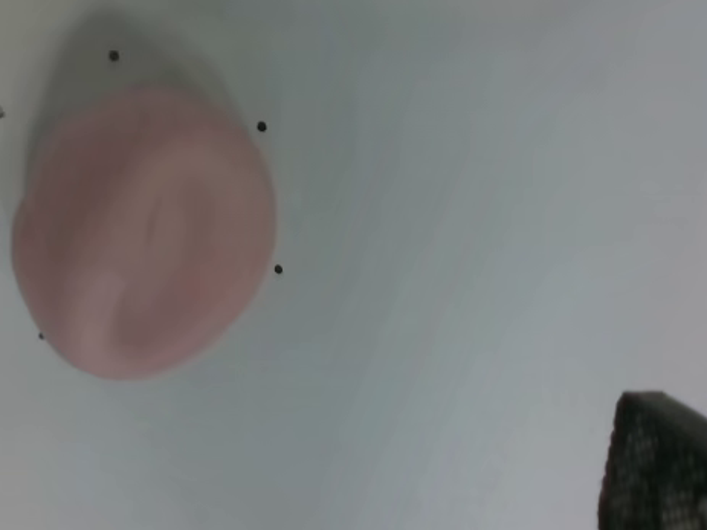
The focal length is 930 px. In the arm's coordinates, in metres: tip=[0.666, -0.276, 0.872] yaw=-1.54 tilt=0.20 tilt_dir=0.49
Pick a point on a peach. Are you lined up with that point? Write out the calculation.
Peach: at (142, 249)
Where the gripper would land: (260, 255)
Gap right in the picture ≈ -0.027 m
Gap up in the picture ≈ 0.004 m
Picture right, in the arm's axes = (cos(yaw), sin(yaw)) = (cos(-1.54), sin(-1.54)) = (0.031, -1.000)
Picture up, in the arm's axes = (-sin(yaw), cos(yaw)) = (1.000, 0.031)
Move = gap right × picture right + gap up × picture up = -0.027 × (0.031, -1.000) + 0.004 × (1.000, 0.031) = (0.003, 0.027) m
New position = tip + move = (0.666, -0.276) + (0.003, 0.027) = (0.669, -0.249) m
Distance to move = √(0.003² + 0.027²) = 0.027 m
Lined up (within 0.02 m)? 0.027 ≥ 0.02, so no
